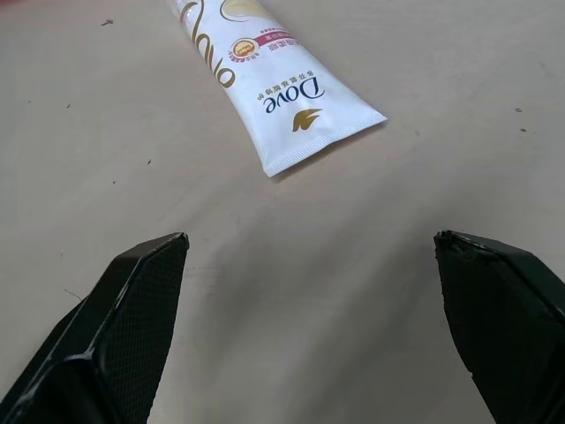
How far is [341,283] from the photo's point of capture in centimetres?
11.5

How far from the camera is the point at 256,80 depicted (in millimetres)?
154

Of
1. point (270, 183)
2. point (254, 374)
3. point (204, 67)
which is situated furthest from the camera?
point (204, 67)

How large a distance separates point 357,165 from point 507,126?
0.06 m

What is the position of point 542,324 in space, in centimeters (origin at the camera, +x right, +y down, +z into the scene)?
(4.6, 1.9, 5.9)

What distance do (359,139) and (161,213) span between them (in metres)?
0.09

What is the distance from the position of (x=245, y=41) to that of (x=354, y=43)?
6.0cm

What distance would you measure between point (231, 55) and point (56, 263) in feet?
0.39

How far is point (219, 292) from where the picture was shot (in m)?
0.12

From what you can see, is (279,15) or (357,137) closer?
(357,137)

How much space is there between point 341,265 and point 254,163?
59 millimetres

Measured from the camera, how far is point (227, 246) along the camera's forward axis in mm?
129

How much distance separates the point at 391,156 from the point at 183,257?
0.09 metres

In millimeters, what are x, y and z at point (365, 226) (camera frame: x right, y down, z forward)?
(32, 5, 124)

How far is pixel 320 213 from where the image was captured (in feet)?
0.43

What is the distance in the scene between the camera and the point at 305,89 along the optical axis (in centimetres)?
14.9

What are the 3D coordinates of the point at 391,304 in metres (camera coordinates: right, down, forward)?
(0.035, 0.028, 0.106)

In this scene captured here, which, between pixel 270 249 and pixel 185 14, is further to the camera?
pixel 185 14

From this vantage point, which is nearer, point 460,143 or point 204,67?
point 460,143

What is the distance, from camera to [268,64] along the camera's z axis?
157mm

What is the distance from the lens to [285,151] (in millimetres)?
141

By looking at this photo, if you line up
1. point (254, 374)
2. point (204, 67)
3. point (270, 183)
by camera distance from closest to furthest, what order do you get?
point (254, 374) < point (270, 183) < point (204, 67)

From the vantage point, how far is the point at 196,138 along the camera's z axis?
16.5 cm
